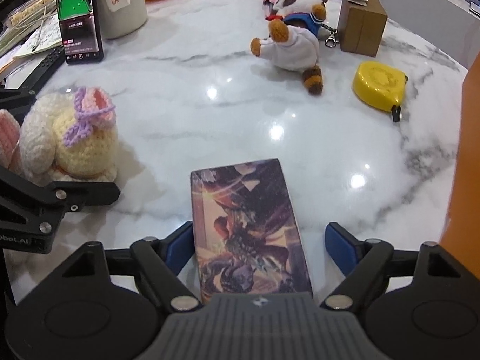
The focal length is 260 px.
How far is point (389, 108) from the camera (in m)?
0.213
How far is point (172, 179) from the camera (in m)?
0.181
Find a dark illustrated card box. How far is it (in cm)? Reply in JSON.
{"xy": [250, 226], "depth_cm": 12.4}
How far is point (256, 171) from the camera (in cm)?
14.2
